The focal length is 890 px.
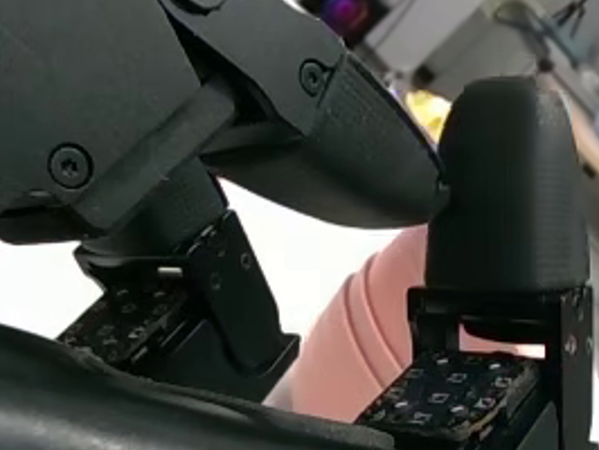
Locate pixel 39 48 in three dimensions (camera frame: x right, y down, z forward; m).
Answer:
(-0.022, -0.015, 0.084)

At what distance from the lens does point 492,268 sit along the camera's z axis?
13.5cm

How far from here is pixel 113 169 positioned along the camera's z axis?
3.50 inches

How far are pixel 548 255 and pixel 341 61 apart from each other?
0.156ft

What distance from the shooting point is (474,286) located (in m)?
0.14

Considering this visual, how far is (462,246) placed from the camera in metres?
0.14

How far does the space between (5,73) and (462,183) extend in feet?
0.25

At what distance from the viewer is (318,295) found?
0.49m

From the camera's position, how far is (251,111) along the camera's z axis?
10.5 cm

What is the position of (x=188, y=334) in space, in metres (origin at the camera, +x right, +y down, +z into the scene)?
(-0.015, 0.015, 0.127)

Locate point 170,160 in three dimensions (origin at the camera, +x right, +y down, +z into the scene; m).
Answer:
(-0.012, -0.006, 0.094)

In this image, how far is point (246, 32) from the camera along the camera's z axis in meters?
0.10

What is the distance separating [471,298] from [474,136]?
0.085 feet

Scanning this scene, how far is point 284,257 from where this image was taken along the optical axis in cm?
49.1

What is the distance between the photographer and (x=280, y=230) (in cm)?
51.4
